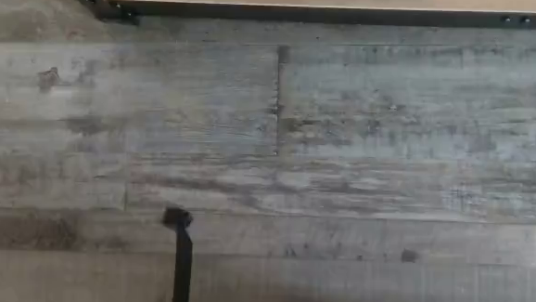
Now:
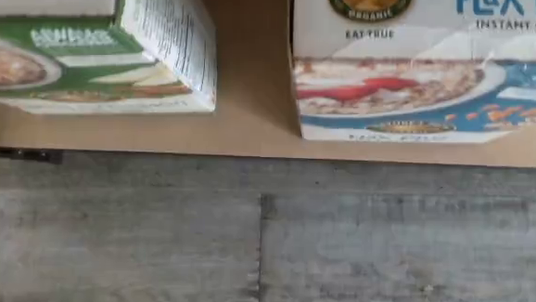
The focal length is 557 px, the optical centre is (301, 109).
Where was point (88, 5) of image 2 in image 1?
out of view
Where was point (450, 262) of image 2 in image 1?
[408, 90]
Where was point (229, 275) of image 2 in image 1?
[257, 100]
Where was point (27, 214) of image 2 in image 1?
[117, 60]
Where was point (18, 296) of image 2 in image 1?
[111, 116]
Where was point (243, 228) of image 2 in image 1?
[266, 69]
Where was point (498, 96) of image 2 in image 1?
out of view
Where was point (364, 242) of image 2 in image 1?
[350, 77]
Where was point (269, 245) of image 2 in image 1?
[284, 80]
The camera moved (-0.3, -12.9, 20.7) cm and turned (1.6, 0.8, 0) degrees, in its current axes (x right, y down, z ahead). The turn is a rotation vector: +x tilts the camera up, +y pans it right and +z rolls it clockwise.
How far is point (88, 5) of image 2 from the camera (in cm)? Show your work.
Same point in image 1: out of view, so can't triangulate
Estimated depth ≈ 19.8 cm
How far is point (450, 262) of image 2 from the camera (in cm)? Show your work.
Same point in image 1: (408, 90)
Lens distortion: small
Without the rotation = (408, 90) rotated by (-1.6, -0.8, 0) degrees = (400, 106)
Shift in y = 106 - 262 = -156 px
Pixels from centre = 106 - 109 = -3 px
Depth = (focal length · move down - pixels from centre · move ahead) / shift = (557 · (-12.9) - (-3) · 20.7) / (-156) = (-7185.3 - (-62.1)) / (-156) = -7123.2 / (-156) = 45.7 cm
